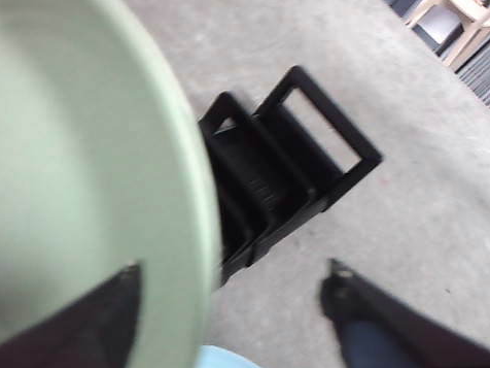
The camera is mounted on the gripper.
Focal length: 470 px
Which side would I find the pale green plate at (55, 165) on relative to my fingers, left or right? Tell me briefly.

To reach the pale green plate at (55, 165), the hand has to go left.

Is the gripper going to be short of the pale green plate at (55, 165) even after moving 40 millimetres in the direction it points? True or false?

true

